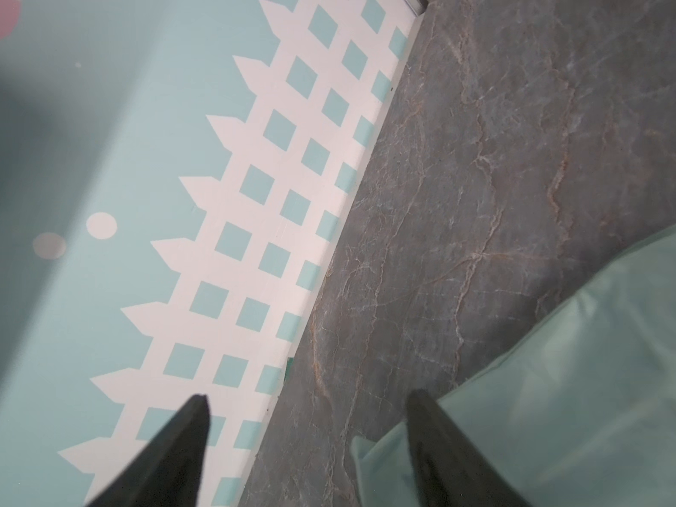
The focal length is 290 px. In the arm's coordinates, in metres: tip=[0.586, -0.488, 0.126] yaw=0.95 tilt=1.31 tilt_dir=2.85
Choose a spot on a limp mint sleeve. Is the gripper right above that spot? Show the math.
Limp mint sleeve: at (579, 379)
Spot straight below the gripper: (470, 443)
Offset right in the image ≈ 0.056 m
Offset up in the image ≈ 0.015 m
Image right, in the arm's axes = (cos(yaw), sin(yaw)) = (cos(0.95), sin(0.95)) = (0.582, 0.813)
Image up, in the arm's axes = (-sin(yaw), cos(yaw)) = (-0.813, 0.582)
Move = offset right × image right + offset up × image up = 0.056 × (0.582, 0.813) + 0.015 × (-0.813, 0.582) = (0.020, 0.054) m
Goal = tip + move = (0.586, -0.488) + (0.020, 0.054) = (0.606, -0.434) m
Distance to move = √(0.020² + 0.054²) = 0.058 m
Lined up (within 0.02 m)? 0.058 ≥ 0.02, so no
